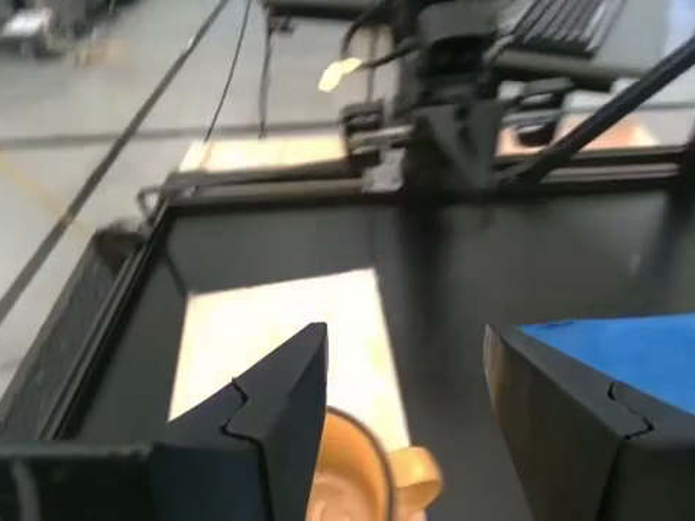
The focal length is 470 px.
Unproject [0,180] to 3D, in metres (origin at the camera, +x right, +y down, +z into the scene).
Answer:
(-1.623, -0.376, 2.243)

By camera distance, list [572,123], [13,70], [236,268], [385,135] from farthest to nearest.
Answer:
[13,70], [572,123], [236,268], [385,135]

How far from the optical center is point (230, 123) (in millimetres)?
2336

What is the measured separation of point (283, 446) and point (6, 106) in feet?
11.35

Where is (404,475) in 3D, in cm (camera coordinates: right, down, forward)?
(3.4, 12.7, 27.3)

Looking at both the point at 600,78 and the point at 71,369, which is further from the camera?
the point at 600,78

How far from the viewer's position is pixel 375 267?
1.767ft

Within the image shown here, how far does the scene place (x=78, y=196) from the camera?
6.821 ft

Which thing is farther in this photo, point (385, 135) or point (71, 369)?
point (71, 369)

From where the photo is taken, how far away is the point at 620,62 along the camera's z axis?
644mm

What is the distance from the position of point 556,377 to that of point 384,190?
561mm

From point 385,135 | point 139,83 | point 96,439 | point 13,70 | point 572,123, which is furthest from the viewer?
point 13,70

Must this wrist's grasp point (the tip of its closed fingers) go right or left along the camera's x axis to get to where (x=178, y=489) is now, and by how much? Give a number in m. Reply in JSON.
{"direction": "left", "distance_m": 0.028}

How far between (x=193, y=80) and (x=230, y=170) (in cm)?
237.3

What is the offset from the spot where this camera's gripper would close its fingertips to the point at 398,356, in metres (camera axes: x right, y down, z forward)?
(0.036, 0.073, 0.345)

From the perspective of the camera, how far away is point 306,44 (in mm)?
2849

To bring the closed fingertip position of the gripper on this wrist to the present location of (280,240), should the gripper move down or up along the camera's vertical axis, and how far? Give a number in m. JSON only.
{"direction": "up", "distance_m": 0.044}

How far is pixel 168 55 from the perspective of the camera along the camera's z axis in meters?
3.02

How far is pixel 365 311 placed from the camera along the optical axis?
491mm

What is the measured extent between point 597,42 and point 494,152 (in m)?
0.50

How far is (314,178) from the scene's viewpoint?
2.126 ft

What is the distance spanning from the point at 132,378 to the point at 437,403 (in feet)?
0.99

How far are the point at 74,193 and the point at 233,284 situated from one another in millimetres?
1919

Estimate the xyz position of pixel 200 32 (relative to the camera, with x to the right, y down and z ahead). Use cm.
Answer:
(-100.3, -156.0, 324.5)

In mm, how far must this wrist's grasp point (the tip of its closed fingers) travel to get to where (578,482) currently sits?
48

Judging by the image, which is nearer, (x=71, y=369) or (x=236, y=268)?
(x=71, y=369)

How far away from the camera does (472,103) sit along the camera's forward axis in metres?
0.36
